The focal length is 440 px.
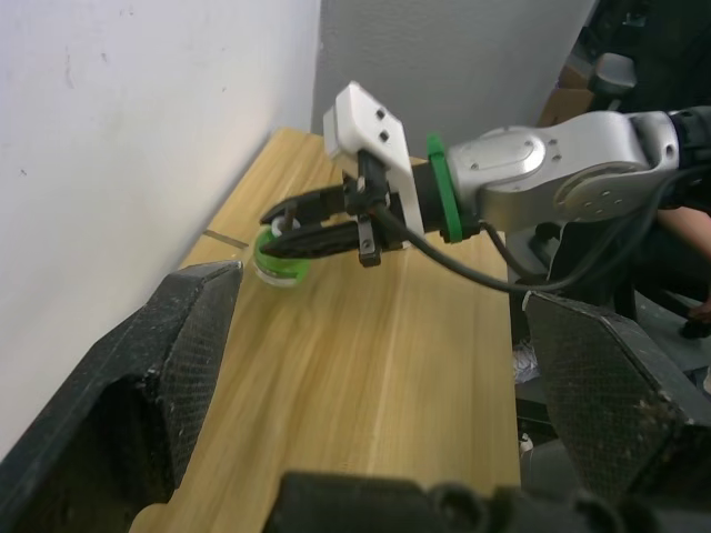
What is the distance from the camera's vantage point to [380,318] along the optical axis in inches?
15.03

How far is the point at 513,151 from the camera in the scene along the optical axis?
278 mm

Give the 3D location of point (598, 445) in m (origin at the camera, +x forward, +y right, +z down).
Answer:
(0.077, 0.043, 0.032)

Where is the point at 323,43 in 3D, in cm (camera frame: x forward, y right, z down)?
(72.2, -4.9, -36.9)

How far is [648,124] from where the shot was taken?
26.7 centimetres

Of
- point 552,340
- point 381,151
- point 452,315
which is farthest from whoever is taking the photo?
point 452,315

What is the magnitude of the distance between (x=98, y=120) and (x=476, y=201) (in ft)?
0.84

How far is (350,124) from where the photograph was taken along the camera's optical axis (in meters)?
0.24

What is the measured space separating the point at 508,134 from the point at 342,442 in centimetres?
23.7

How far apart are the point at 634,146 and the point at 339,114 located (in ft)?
0.59

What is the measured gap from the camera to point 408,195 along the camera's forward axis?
0.910ft

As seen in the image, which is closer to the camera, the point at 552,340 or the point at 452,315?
the point at 552,340

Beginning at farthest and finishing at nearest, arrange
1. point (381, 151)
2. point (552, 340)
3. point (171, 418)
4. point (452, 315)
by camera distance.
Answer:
point (452, 315), point (381, 151), point (552, 340), point (171, 418)

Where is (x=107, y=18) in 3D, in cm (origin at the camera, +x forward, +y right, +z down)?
(28.0, -15.9, -16.1)

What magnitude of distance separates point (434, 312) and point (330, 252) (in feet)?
0.42

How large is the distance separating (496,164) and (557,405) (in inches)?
8.48

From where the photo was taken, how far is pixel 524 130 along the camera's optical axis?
287mm

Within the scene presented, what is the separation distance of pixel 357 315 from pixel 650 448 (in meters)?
0.32

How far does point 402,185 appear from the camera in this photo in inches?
10.71

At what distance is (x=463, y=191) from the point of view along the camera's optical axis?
0.932 feet

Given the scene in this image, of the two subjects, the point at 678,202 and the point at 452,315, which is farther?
the point at 452,315

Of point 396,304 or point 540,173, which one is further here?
point 396,304

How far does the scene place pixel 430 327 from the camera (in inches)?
14.96
